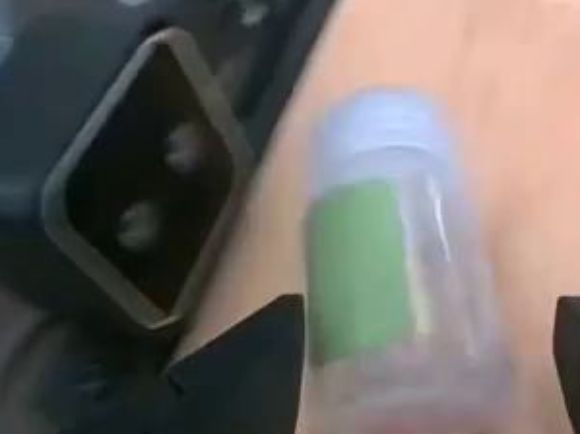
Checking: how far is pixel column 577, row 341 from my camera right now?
About 3.6 inches.
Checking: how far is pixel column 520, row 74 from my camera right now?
About 6.1 inches.
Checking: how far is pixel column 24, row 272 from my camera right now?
About 4.3 inches.
